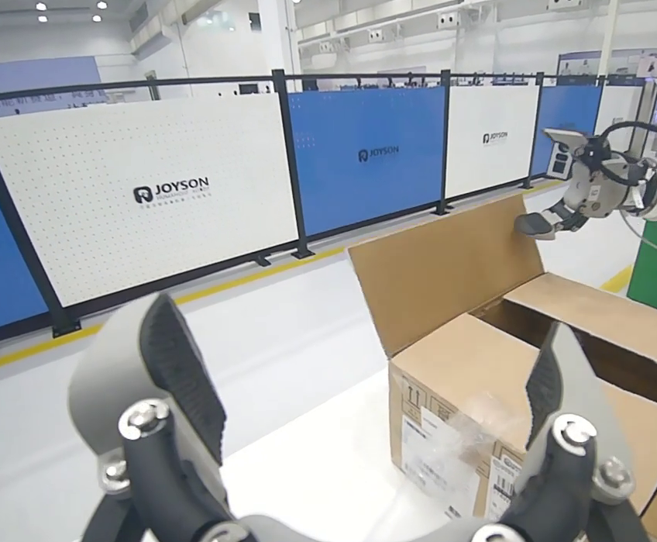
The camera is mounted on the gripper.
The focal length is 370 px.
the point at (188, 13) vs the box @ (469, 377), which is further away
the point at (188, 13)
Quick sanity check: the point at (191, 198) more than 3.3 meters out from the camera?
no
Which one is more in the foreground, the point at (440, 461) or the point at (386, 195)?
the point at (440, 461)
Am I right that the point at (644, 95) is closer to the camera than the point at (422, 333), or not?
no
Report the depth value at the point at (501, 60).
around 7.69 meters
